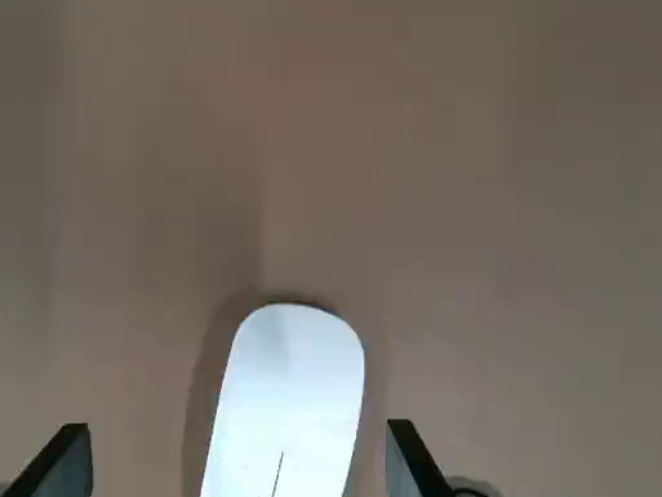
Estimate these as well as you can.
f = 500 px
1. Can you confirm the jaws are lined up with the mouse to within 4 centimeters?
A. Yes
B. No
A.
2. What is the remaining forward travel for the fingers to reach the mouse?
A. 4 centimeters
B. 7 centimeters
A.
